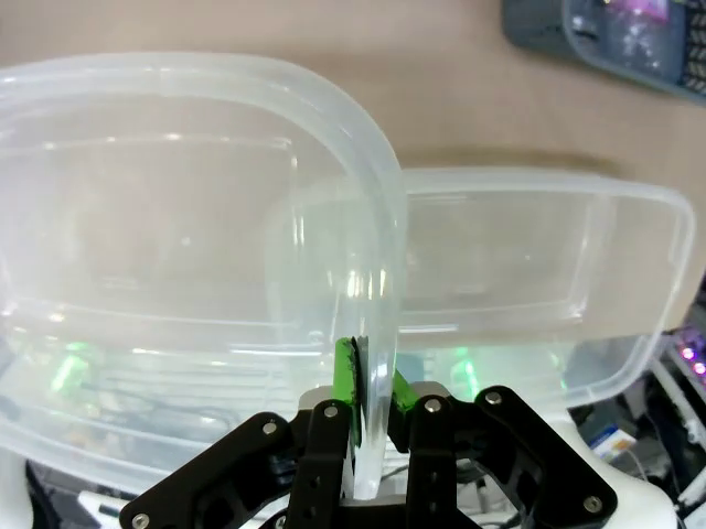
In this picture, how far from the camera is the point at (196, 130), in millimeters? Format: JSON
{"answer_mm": 272}
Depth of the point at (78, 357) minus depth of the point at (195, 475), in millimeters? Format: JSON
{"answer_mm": 287}
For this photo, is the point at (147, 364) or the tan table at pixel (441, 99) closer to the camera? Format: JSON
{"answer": "tan table at pixel (441, 99)"}
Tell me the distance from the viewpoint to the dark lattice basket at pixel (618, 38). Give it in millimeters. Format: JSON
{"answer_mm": 245}
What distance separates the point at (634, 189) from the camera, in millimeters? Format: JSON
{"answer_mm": 315}
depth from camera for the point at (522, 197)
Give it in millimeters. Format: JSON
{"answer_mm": 326}
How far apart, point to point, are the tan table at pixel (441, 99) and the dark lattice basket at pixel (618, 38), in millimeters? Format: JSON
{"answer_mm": 176}
